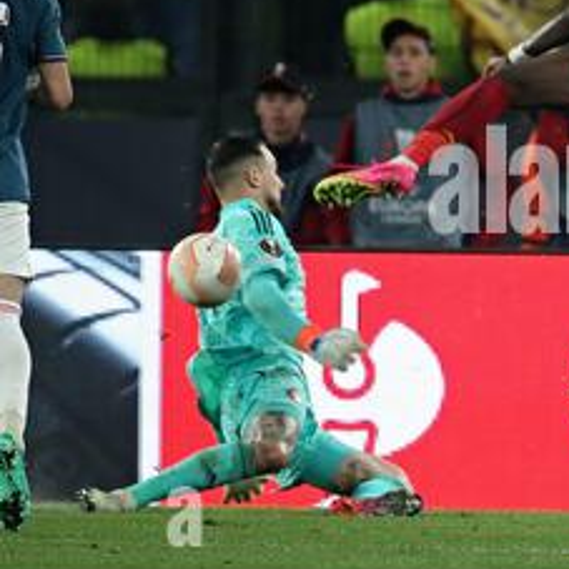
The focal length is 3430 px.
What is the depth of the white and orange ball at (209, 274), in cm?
1261.7
